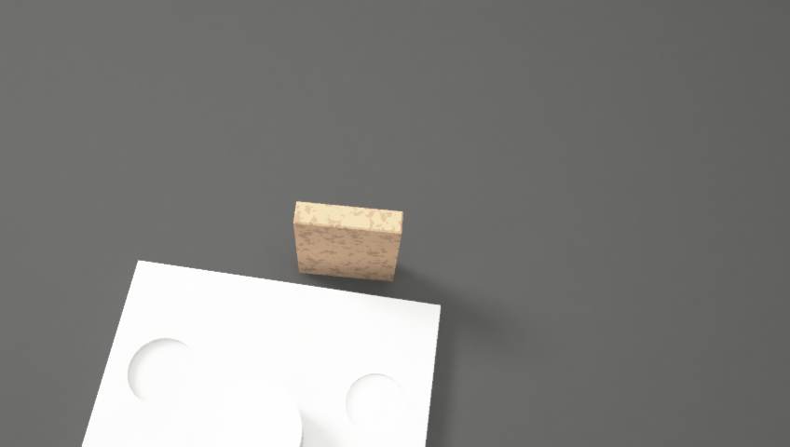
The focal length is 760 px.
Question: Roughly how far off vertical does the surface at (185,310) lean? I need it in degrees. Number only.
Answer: 90

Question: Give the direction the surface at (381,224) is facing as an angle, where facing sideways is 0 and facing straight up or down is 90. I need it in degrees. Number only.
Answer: 88

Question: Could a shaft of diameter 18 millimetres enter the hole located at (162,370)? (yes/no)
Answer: yes

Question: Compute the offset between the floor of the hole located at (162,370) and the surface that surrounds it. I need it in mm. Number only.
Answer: 4

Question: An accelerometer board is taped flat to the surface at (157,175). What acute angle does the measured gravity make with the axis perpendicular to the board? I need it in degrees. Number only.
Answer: 0

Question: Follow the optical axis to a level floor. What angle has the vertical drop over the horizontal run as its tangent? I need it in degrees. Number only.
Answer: 64

